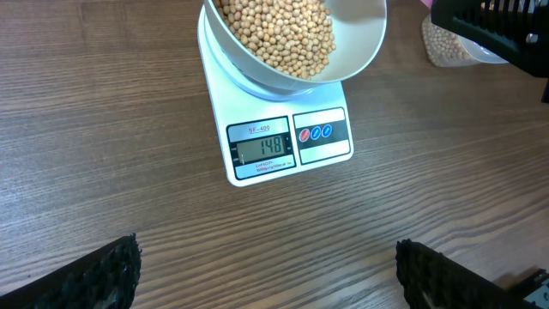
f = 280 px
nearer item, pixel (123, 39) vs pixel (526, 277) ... pixel (123, 39)
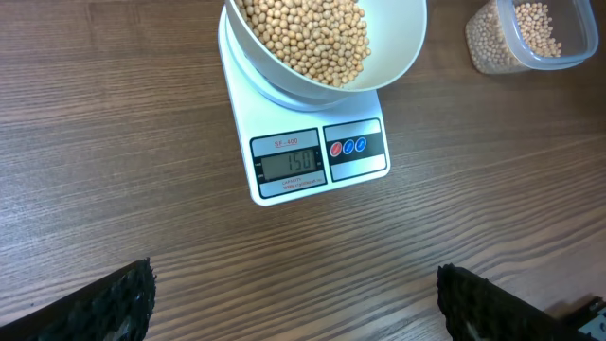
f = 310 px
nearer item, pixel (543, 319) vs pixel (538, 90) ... pixel (543, 319)
